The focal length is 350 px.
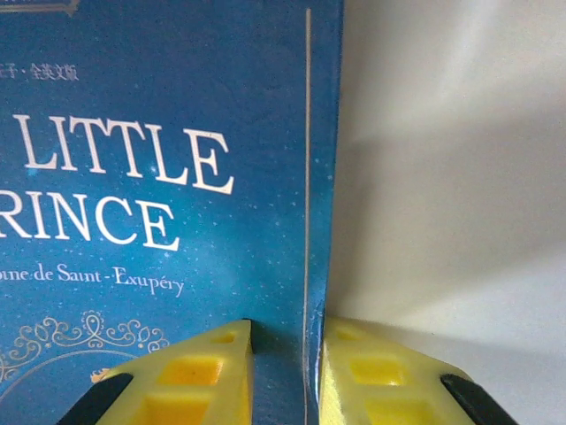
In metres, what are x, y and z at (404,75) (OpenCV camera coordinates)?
(0.022, -0.024, 0.062)

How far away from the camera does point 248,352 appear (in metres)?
0.076

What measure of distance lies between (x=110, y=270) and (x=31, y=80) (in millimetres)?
47

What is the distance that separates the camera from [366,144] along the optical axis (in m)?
0.068

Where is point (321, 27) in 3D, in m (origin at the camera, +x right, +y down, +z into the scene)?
(0.007, -0.033, 0.062)

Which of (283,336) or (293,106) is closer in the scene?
(293,106)

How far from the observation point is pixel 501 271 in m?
0.070

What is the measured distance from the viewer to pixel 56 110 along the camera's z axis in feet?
0.243

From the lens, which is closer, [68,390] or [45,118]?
[45,118]

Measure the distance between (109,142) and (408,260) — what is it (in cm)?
7.0

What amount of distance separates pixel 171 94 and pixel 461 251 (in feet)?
0.219

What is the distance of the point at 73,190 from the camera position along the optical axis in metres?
0.081

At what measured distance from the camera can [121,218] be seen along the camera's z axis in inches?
3.23

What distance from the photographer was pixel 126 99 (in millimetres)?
71

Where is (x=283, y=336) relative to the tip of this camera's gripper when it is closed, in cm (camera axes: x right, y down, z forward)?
(-0.1, -0.2, -0.6)

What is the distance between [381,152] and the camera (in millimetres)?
68

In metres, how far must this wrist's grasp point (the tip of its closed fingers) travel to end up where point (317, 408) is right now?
0.024

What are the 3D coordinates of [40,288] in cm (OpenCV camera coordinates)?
(-6.5, 2.0, 9.3)

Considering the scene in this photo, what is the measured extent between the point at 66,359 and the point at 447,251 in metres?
0.108

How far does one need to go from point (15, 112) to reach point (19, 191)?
1.9cm

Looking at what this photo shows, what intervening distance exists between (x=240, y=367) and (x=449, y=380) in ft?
0.127

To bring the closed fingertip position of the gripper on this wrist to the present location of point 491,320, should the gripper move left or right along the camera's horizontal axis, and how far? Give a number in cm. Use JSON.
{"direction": "right", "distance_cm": 4.5}

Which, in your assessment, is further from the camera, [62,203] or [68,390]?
[68,390]

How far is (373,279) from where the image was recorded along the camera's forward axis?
8.0 centimetres

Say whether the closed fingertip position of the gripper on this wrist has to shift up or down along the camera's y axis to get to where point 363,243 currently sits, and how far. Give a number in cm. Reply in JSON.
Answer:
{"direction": "up", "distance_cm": 2.7}
